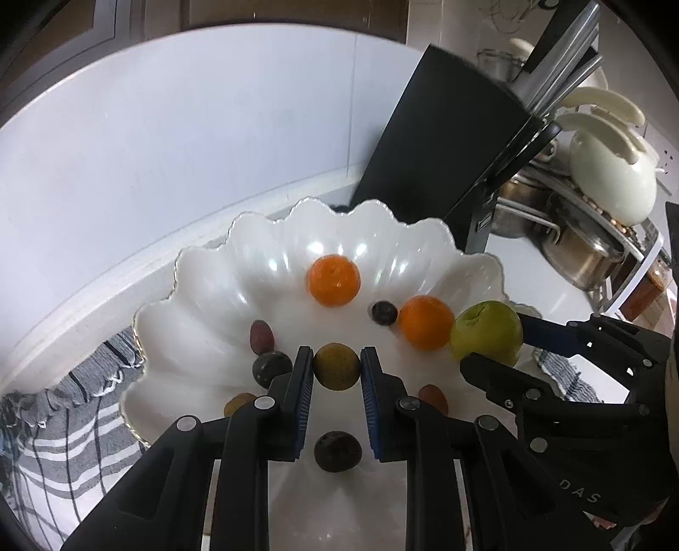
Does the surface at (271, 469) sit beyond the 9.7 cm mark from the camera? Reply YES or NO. YES.
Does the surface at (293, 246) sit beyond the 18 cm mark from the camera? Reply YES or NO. YES.
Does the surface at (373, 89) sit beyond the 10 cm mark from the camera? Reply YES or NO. YES.
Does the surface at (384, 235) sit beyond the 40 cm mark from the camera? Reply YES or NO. NO.
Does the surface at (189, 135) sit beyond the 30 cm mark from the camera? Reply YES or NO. NO.
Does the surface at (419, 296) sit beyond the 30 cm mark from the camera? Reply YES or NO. NO.
